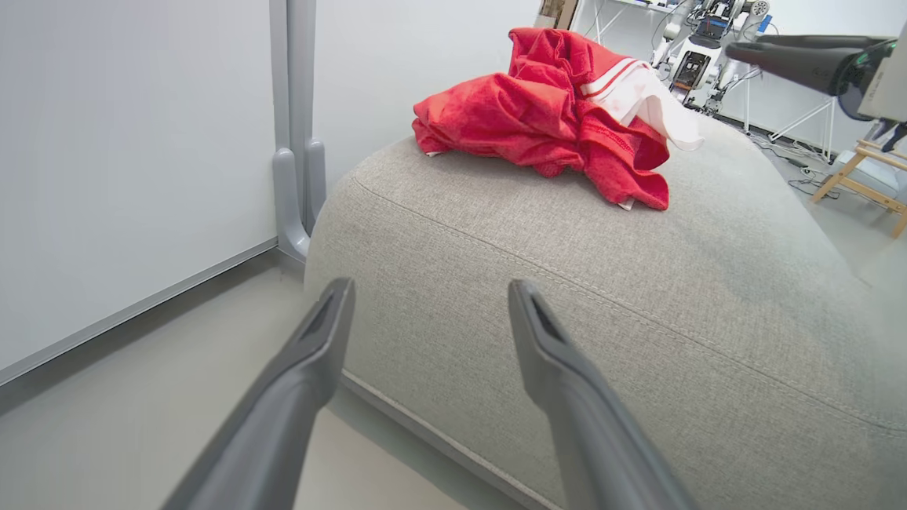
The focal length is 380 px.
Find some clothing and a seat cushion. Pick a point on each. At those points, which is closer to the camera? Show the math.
Clothing: at (540, 114), depth ≈ 32.7 cm
Seat cushion: at (707, 296), depth ≈ 28.0 cm
Depths: 28.0 < 32.7
Closer: seat cushion
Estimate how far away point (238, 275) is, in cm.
69.4
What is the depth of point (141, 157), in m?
0.434
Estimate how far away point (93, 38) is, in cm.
34.6
